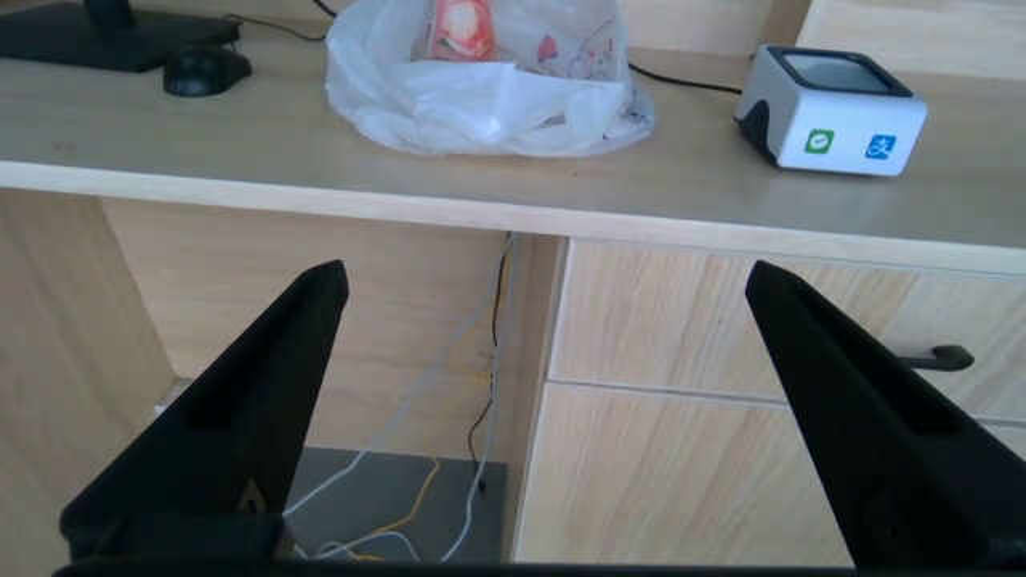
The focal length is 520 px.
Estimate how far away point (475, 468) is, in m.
1.179
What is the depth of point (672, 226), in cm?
31.0
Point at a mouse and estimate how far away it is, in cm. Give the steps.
Location: (204, 69)
Edge pixels: (164, 71), (250, 71)
Size in the image = 250 - 164 = 86 px
True size ≈ 7.0 cm
Depth = focal length * true size / size in the image = 520 * 7.0 / 86 = 42.3 cm
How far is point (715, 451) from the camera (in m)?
0.447
